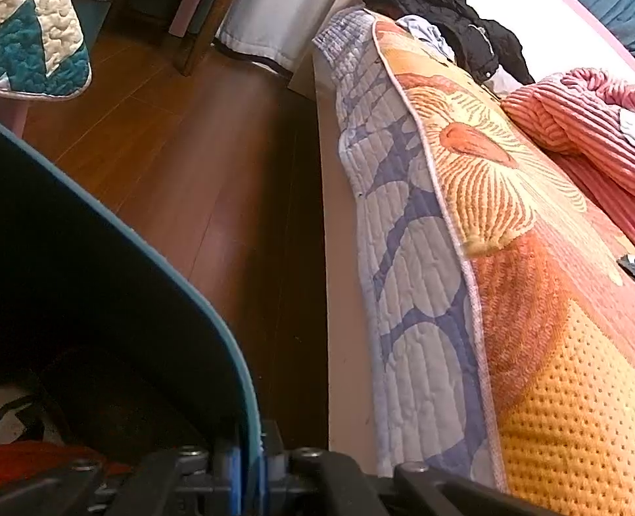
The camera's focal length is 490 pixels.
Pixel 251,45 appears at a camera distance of 65.8 in.
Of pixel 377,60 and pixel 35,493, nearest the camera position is pixel 35,493.
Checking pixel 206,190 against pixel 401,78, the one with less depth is pixel 401,78.
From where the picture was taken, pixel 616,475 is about 5.9 in away.
